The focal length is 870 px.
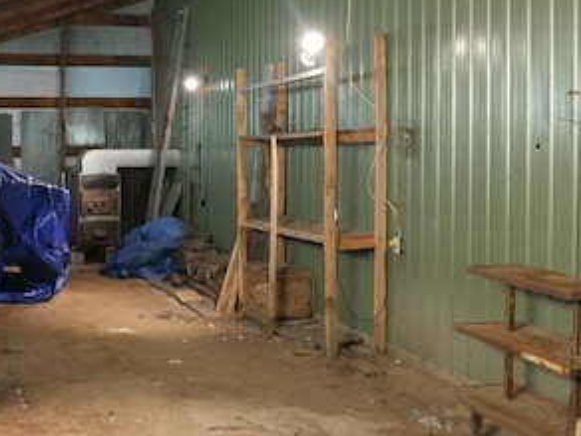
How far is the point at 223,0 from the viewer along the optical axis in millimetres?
9637

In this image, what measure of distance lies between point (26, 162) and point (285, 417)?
9089 millimetres

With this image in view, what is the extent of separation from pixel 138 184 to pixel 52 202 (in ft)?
11.7

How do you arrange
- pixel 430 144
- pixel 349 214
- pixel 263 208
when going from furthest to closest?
pixel 263 208, pixel 349 214, pixel 430 144

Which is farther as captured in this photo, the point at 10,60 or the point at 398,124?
the point at 10,60

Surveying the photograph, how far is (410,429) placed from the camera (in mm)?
4812

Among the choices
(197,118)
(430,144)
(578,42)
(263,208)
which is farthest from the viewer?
(197,118)

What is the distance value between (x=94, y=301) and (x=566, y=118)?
5.64 metres

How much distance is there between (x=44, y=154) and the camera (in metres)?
13.0

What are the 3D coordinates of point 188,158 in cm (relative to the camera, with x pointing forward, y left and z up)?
(1129, 135, 78)

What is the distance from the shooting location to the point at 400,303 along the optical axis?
20.4 ft

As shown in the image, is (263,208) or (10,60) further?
(10,60)

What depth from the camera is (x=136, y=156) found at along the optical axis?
1205cm

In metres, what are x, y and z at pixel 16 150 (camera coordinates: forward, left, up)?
(12.87, 4.17, 1.03)

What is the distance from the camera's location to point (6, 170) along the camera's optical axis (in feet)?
28.2

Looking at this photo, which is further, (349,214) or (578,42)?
(349,214)

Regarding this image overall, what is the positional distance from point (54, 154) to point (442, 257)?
346 inches

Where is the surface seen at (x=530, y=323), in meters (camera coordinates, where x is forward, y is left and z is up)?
(4.92, -1.29, -0.56)

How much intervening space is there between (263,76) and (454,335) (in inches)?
148

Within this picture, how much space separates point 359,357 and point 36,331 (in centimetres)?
279

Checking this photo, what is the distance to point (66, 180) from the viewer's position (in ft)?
42.5

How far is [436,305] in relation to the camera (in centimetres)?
578

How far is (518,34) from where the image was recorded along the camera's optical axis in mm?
4850
